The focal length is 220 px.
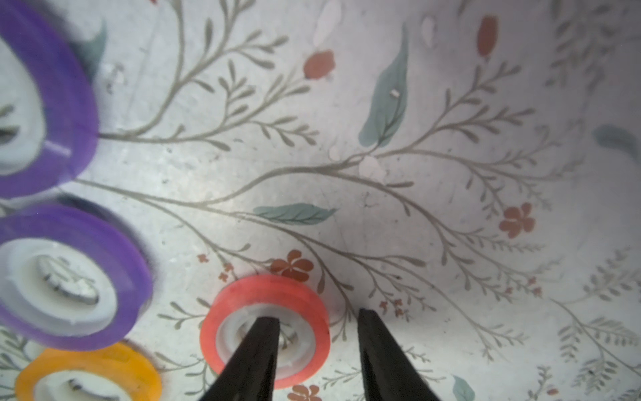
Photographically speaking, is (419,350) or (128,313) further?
(419,350)

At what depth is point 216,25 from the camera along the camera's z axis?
0.063 metres

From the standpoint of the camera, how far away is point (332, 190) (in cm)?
8.0

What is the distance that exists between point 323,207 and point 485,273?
0.249ft

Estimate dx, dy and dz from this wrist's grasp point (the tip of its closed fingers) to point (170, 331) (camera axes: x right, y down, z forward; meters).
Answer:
(-0.065, 0.005, 0.003)

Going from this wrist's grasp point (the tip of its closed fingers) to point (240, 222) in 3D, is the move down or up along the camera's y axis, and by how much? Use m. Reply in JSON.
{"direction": "up", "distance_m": 0.042}

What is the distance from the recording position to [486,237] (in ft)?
0.293

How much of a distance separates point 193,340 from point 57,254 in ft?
0.195

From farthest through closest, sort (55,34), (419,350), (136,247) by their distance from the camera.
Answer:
(419,350)
(136,247)
(55,34)

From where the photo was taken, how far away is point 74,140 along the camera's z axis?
67 mm

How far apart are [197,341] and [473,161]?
133mm

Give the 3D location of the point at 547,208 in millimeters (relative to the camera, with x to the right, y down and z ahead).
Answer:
(89, 4, 86)

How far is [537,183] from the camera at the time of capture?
0.083 metres

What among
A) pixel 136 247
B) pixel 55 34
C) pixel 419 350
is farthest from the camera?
pixel 419 350

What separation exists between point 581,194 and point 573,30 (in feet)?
0.179

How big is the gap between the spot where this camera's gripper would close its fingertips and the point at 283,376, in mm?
27

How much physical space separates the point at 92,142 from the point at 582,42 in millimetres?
154

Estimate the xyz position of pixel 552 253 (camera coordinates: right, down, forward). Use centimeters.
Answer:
(9.8, 2.2, 9.4)

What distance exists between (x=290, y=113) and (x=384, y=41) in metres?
0.034

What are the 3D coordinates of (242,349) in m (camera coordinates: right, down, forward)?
(-0.024, 0.045, 0.072)

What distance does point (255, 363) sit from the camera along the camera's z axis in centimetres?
7.0

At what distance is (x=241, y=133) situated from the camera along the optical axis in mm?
72

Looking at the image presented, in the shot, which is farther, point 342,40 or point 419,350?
point 419,350

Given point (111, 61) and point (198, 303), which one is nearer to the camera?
point (111, 61)

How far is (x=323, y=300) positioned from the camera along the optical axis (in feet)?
0.315

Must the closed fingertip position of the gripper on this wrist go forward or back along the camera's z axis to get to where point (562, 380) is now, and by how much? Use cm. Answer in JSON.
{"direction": "forward", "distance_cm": 2.6}

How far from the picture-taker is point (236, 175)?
7.7cm
